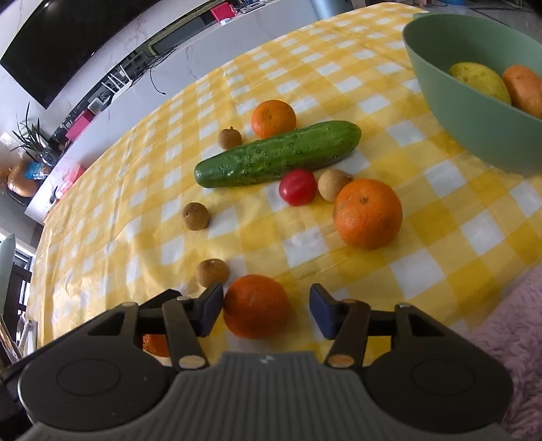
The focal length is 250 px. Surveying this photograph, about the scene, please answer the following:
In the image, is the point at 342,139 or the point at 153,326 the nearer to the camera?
the point at 153,326

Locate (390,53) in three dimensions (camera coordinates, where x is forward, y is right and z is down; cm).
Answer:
(25.9, 16.9, -24.0)

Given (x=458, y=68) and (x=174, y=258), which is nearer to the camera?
(x=458, y=68)

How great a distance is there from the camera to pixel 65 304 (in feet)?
0.991

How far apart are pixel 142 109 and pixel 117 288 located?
1.618m

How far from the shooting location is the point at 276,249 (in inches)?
7.65

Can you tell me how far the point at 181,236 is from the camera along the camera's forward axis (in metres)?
0.246

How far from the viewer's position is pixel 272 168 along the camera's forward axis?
0.677 ft

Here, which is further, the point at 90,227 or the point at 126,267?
the point at 90,227

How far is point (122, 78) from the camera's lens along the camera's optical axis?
1368 mm

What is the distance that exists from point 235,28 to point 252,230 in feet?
5.202

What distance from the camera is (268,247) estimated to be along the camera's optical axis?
19.8 centimetres

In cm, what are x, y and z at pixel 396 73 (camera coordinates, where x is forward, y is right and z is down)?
(23.4, 15.4, -18.5)

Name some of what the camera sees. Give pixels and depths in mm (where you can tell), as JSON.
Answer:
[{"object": "orange fruit", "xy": [368, 213], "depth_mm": 141}, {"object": "cucumber", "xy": [277, 154], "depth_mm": 199}, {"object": "cherry tomato", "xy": [297, 187], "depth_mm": 192}, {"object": "yellow fruit", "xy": [479, 81]}, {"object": "green bowl", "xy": [474, 122], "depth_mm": 114}, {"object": "pink fuzzy fabric", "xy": [508, 339]}]

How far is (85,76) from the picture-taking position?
1.253m

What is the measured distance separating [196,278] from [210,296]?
0.275 ft

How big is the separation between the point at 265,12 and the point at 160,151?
144.8 cm

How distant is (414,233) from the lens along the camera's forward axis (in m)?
0.155
